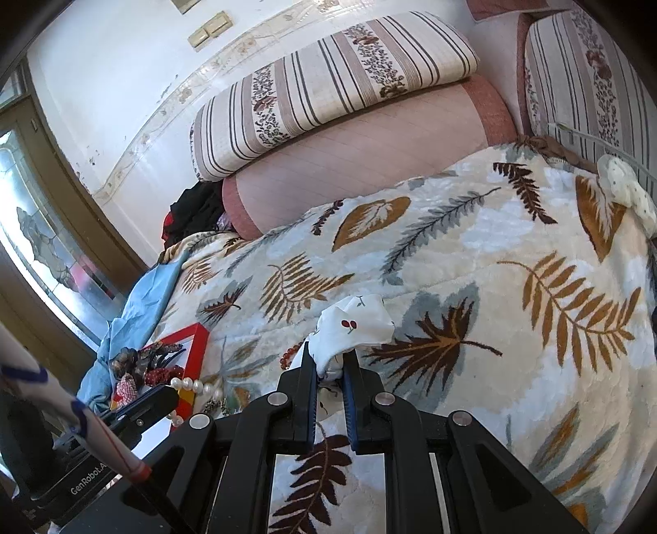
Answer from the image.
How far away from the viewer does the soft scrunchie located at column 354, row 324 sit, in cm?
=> ~10.4 centimetres
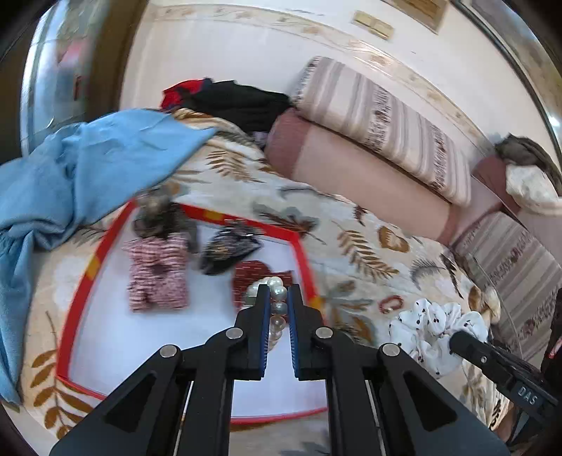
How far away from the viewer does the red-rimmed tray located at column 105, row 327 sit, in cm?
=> ~14.3 centimetres
